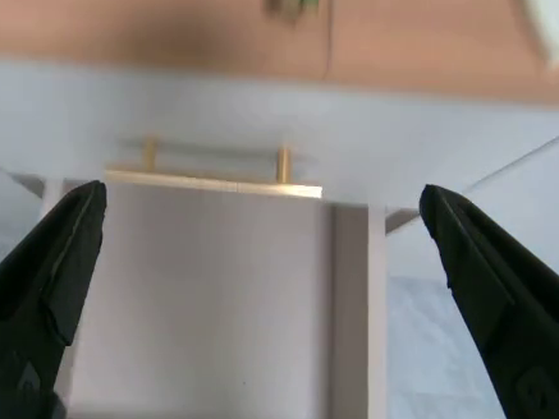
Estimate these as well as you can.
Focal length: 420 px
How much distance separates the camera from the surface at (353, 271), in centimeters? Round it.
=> 48 cm.
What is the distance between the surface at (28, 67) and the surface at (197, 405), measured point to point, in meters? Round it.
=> 0.43 m.
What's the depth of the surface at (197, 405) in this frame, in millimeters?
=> 499 mm.
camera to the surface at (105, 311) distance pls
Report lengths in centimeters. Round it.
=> 51 cm.
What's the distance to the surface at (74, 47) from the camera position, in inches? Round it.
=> 7 in.
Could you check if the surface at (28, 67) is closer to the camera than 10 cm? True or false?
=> False.
